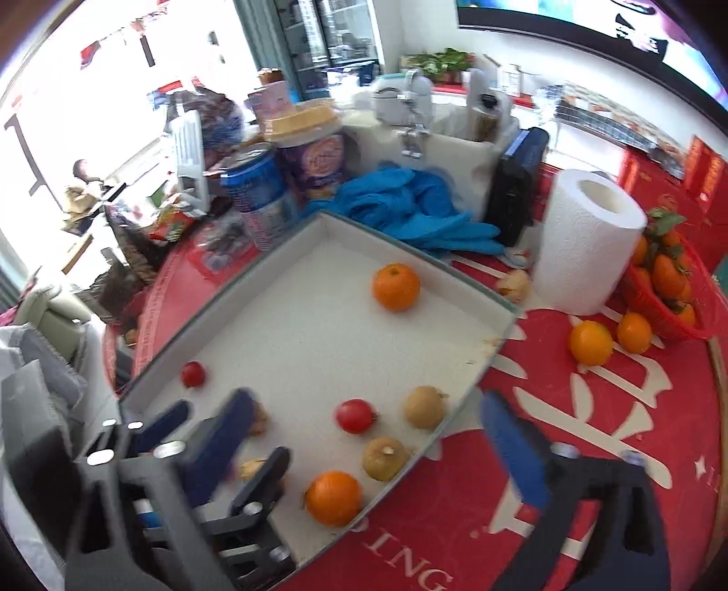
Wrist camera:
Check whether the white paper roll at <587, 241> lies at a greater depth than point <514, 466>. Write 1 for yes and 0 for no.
1
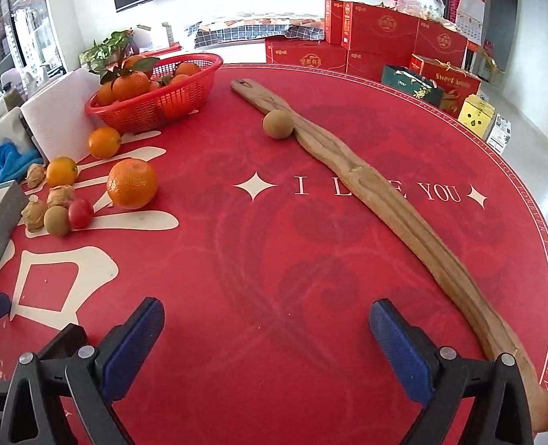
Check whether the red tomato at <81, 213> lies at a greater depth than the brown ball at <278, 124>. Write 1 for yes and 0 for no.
0
